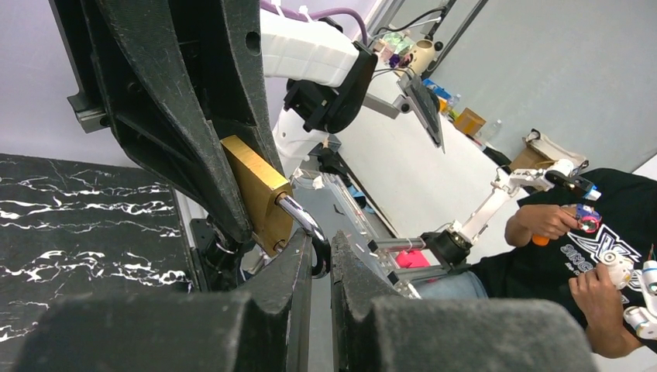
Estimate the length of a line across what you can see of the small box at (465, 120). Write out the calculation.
Physical size ≈ 16.8 cm
Edge pixels: (458, 115), (478, 130)
Size in pixels = √((478 - 458)² + (130 - 115)²) = 25 px
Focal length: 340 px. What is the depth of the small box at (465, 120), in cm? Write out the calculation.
Distance from the camera = focal length · physical size / size in pixels = 340 · 16.8 / 25 = 228.5 cm
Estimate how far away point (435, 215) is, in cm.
239.0
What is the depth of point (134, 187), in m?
0.652
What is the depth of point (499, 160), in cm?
220.9
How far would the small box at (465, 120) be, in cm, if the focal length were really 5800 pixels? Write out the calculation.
Distance from the camera = focal length · physical size / size in pixels = 5800 · 16.8 / 25 = 3897.6 cm
